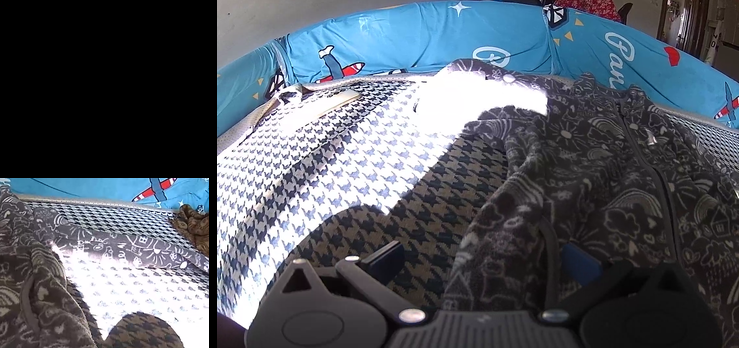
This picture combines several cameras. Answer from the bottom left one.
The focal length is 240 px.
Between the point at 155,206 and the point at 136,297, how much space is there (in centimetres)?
53.0

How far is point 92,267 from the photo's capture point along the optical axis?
1.263 feet

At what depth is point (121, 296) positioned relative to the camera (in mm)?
334

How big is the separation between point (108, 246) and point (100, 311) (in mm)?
134

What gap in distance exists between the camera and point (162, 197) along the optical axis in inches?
31.41

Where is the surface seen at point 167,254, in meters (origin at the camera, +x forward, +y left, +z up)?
(0.402, -0.107, 0.017)

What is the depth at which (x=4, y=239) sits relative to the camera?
1.258ft

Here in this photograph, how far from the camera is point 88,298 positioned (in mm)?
314

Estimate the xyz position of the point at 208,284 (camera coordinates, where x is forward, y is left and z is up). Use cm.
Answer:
(42.5, -19.6, -3.5)

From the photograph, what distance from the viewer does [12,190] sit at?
60.6 centimetres

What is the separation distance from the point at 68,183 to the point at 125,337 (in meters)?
0.523

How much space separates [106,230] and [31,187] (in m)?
0.262

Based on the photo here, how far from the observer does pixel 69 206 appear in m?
0.621

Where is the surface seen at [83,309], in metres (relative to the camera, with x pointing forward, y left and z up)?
(0.291, 0.026, -0.057)

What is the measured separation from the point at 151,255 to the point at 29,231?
21.7 cm

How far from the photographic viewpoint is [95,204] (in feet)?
2.219

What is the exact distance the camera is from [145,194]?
2.525 ft

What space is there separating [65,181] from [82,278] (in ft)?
1.340
